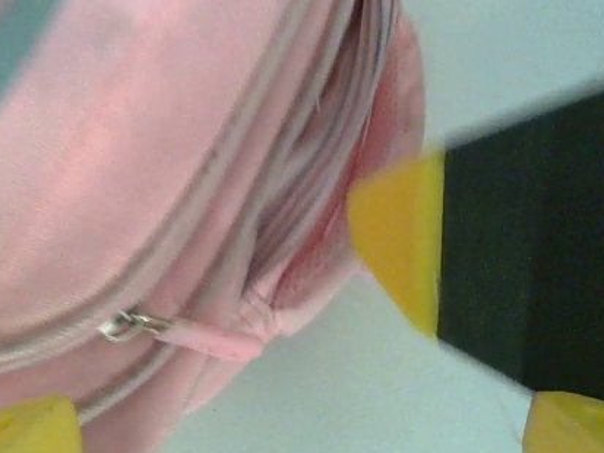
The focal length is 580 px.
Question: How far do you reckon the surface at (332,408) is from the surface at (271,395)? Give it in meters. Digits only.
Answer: 0.030

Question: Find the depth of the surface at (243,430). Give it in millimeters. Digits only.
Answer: 228

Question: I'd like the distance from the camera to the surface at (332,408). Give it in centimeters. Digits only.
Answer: 25.0

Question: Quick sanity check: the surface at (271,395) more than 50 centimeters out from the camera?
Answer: no

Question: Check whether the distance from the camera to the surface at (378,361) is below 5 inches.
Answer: no

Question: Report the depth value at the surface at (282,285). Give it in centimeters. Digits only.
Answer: 19.3

